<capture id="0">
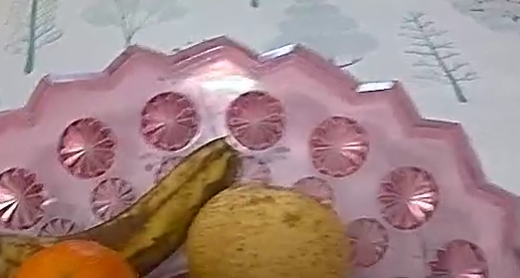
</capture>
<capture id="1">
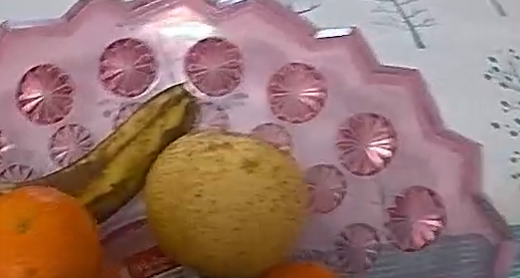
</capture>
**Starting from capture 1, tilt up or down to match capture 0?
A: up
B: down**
A

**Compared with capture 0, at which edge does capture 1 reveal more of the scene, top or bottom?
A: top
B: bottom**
B

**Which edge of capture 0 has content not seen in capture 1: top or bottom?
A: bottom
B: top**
B

